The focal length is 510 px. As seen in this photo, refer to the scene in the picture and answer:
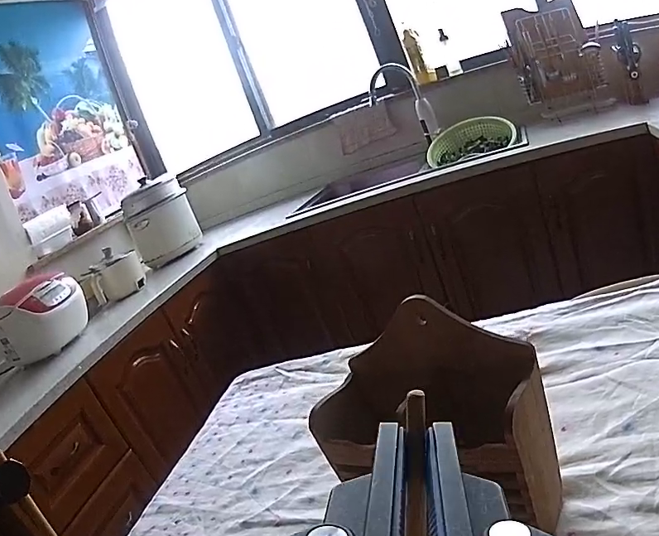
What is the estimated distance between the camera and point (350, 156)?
2064 millimetres

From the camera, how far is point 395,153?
1985 mm

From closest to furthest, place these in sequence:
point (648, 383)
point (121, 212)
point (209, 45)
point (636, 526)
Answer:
point (636, 526) → point (648, 383) → point (121, 212) → point (209, 45)

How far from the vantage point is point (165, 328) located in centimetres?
147.3

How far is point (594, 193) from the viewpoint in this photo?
4.197ft

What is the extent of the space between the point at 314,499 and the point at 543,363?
0.916 ft

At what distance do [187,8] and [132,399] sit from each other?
1898mm

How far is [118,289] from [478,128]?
1344mm

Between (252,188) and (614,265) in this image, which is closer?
(614,265)

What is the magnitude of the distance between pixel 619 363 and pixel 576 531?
0.21m

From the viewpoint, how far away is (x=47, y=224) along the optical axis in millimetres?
1776

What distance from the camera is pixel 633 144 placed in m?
1.18

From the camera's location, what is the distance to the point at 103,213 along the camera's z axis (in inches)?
86.00

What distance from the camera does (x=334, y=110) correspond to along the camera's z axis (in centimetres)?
218.5

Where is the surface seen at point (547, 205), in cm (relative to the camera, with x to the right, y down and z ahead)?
(61.1, -18.6, 134.7)

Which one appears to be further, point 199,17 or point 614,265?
point 199,17

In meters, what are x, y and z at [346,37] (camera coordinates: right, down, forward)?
(0.046, -1.013, 2.091)

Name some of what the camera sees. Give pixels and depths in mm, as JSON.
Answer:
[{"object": "wooden holder", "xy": [449, 392], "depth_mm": 339}]
